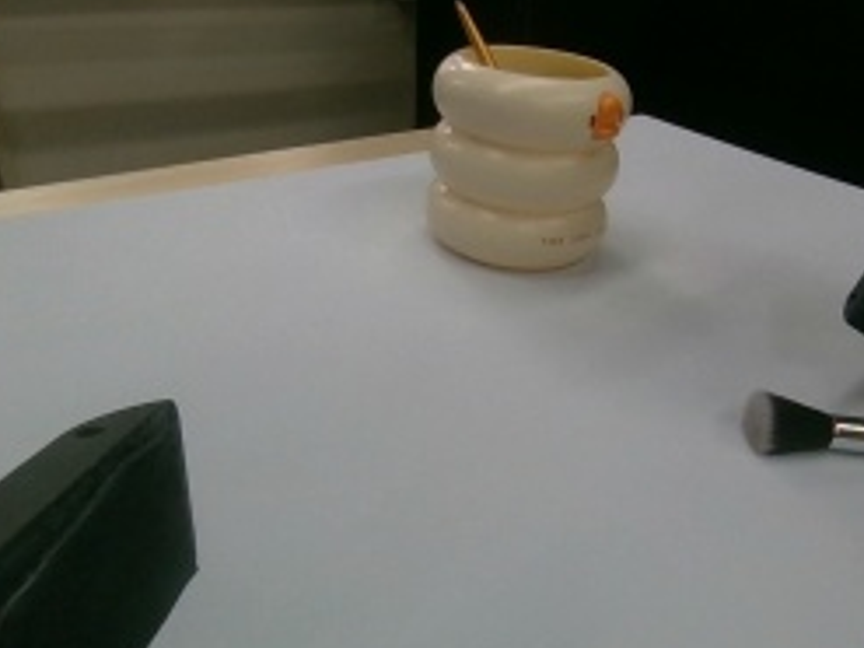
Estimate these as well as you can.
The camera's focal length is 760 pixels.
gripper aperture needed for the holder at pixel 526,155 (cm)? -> It measures about 9.5 centimeters.
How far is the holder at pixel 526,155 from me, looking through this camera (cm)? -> Looks like 36.8 centimeters.
